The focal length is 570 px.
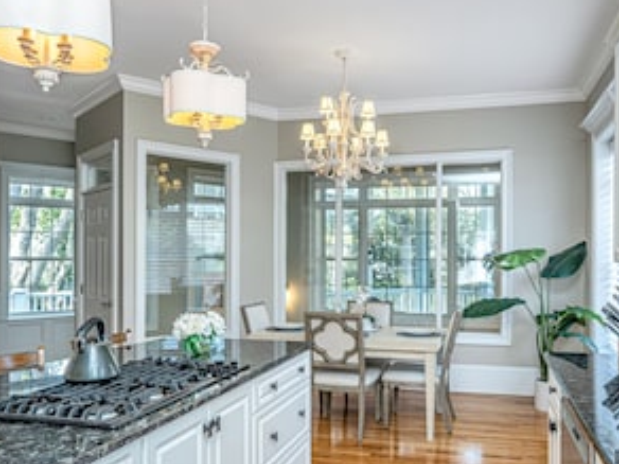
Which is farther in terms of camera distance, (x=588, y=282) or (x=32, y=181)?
(x=32, y=181)

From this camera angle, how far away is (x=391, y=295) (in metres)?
5.97

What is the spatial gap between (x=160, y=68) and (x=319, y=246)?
2436 mm

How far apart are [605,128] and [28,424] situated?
14.7 ft

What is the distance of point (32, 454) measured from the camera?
4.61ft

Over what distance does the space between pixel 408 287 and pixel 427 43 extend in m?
2.61

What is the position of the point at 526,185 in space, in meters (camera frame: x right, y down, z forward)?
(2.15, -0.45, 5.47)

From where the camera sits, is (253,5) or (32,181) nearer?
(253,5)

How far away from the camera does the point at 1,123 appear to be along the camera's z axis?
6668mm

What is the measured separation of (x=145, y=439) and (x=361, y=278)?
4.55 metres

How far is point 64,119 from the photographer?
6.76m

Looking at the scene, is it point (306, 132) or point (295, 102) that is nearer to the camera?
point (306, 132)

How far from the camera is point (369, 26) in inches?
155

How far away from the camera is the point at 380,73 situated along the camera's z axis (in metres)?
4.96

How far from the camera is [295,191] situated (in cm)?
632

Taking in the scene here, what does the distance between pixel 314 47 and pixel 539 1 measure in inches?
64.3

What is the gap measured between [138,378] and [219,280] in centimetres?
381

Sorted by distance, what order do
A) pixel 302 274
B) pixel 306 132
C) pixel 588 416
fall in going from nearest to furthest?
pixel 588 416 → pixel 306 132 → pixel 302 274

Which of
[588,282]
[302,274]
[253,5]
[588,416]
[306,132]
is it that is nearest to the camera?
[588,416]

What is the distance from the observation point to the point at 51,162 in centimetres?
709

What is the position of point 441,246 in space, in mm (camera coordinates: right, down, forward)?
(1390, 161, 5797)

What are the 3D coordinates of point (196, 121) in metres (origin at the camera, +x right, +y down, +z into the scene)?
(-0.51, -0.50, 2.66)

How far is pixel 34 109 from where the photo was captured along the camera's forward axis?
6315mm
